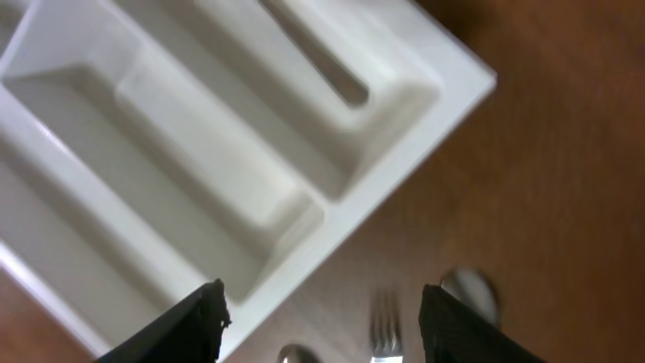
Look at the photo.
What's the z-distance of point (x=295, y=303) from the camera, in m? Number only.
0.274
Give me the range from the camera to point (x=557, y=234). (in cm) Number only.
23.4
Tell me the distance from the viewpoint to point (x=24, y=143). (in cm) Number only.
29.5
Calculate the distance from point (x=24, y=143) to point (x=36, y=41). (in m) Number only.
0.104
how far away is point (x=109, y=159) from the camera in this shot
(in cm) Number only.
26.5
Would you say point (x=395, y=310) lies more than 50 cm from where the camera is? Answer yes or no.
No
